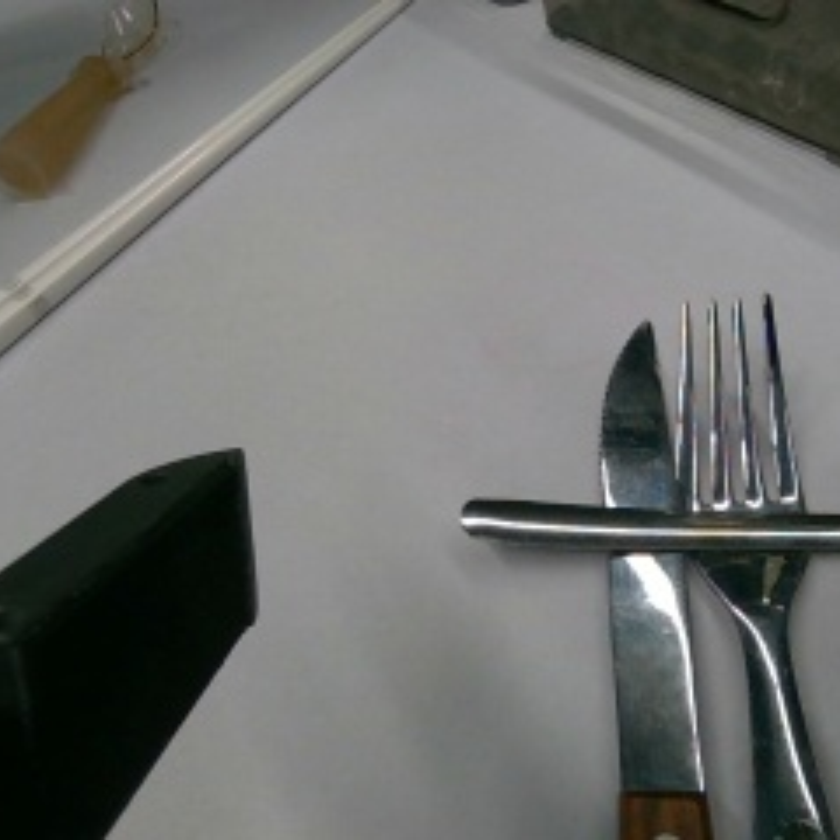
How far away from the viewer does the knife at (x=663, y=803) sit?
Roughly 11.2 centimeters.

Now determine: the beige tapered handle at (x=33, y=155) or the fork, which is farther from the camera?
I think the beige tapered handle.

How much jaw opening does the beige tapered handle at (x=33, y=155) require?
I'd say 1.9 centimeters.

